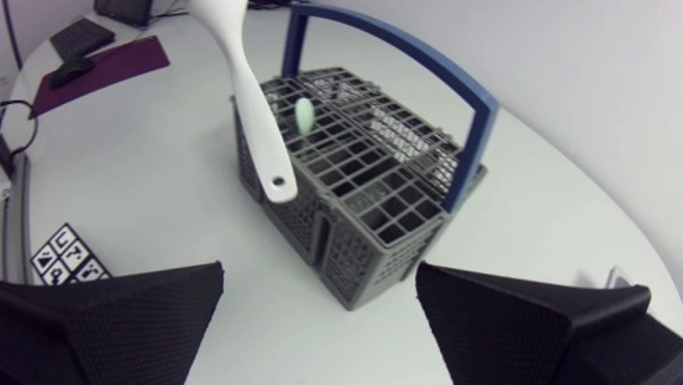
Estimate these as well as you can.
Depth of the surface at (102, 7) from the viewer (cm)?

Its depth is about 81.0 centimeters.

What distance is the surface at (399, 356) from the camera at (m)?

It's 0.260 meters away.

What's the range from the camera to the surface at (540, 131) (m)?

The camera is 0.603 meters from the surface at (540, 131).

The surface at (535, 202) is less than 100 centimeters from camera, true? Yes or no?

yes

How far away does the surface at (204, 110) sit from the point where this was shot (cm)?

It's roughly 46.3 centimeters from the lens.

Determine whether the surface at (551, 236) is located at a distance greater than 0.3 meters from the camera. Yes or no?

yes

